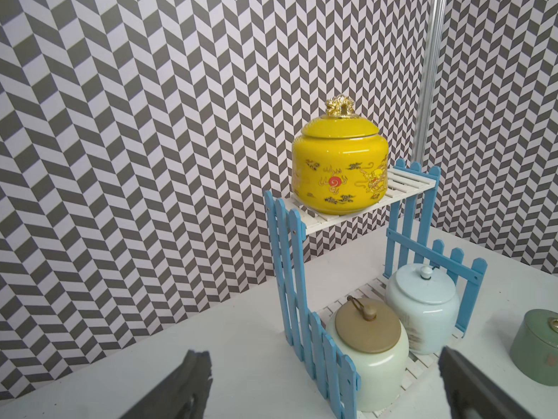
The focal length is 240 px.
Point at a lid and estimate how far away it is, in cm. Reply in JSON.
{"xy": [366, 321], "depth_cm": 36.2}
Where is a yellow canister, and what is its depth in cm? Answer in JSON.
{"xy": [340, 151], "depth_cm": 26.7}
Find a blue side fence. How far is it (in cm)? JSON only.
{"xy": [331, 369], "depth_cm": 31.4}
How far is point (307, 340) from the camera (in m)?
0.370
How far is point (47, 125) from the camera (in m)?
0.347
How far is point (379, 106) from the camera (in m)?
0.721
